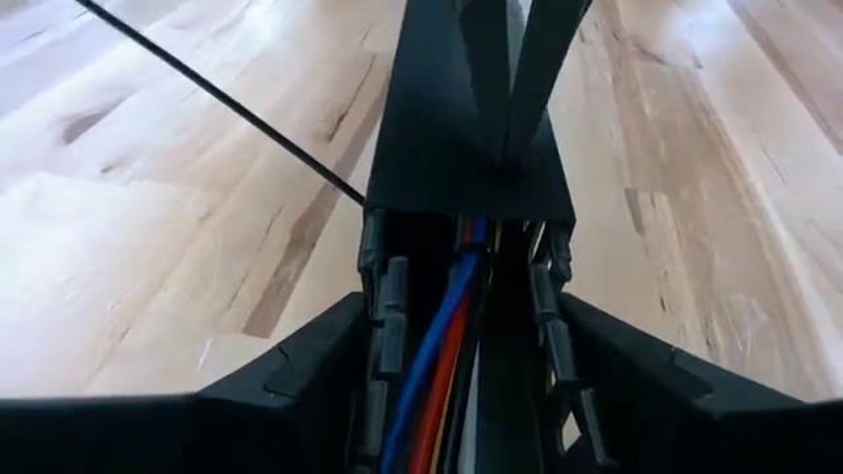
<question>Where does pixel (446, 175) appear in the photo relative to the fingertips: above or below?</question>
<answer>above</answer>
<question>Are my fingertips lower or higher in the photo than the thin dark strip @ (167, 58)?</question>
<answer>lower</answer>
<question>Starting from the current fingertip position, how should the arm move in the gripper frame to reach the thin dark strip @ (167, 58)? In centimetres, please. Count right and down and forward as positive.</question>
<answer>[-15.6, -7.1, 16.2]</answer>
